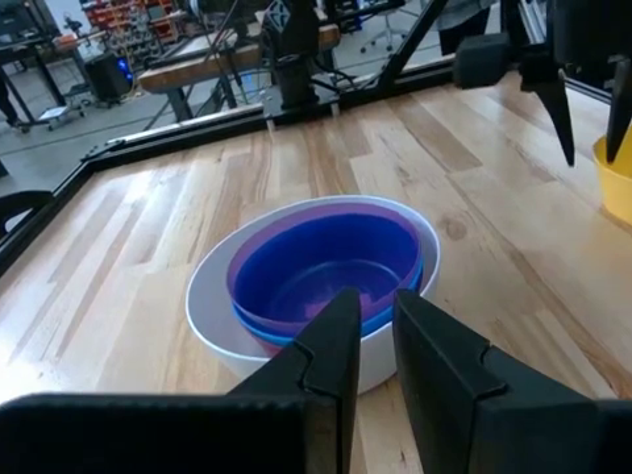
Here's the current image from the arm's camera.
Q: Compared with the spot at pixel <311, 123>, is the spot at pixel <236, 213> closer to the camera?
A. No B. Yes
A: B
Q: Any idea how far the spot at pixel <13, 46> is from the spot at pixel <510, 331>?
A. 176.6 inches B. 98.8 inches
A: A
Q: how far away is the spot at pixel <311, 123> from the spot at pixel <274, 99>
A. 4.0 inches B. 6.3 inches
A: A
